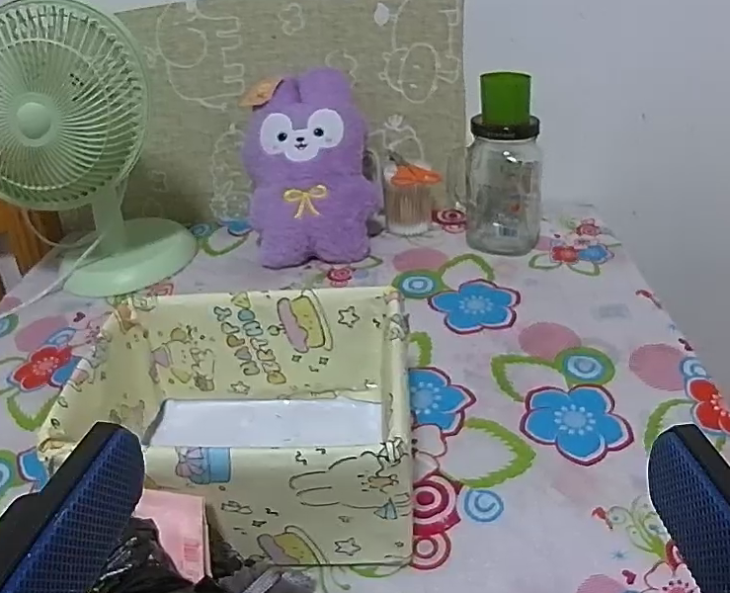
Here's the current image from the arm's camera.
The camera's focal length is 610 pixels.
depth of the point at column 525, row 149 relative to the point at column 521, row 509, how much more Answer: Around 232 mm
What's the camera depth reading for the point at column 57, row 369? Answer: Around 506 mm
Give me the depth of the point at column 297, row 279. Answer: Around 621 mm
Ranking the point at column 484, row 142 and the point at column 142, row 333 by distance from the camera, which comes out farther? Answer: The point at column 484, row 142
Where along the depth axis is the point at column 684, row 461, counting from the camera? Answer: Around 91 mm
